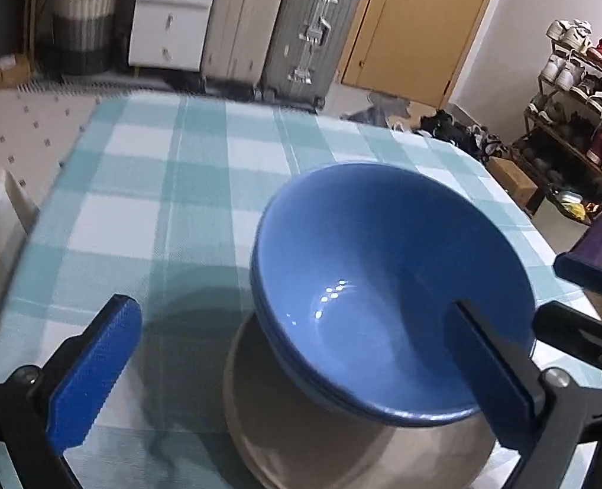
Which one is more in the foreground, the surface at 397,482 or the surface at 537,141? The surface at 397,482.
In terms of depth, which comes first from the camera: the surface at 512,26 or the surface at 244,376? The surface at 244,376.
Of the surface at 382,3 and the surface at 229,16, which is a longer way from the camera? The surface at 382,3.
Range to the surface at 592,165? Approximately 1.63 m.
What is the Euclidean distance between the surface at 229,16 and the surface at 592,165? Approximately 2.32 m.
